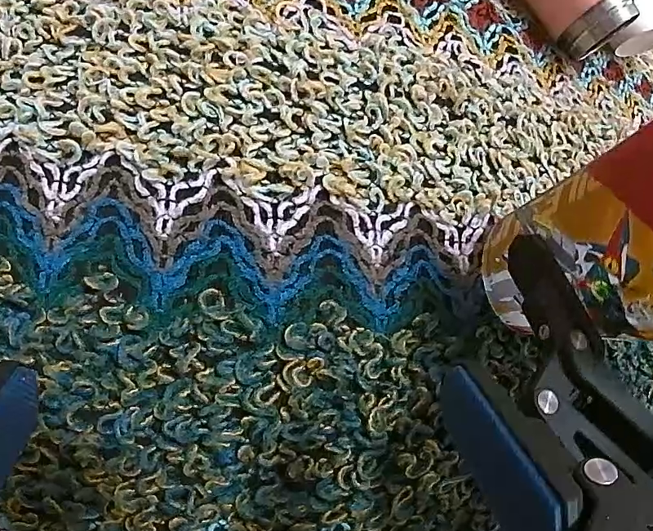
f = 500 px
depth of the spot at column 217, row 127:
7.1 inches
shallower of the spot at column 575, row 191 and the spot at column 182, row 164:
the spot at column 575, row 191
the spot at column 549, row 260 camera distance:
6.2 inches
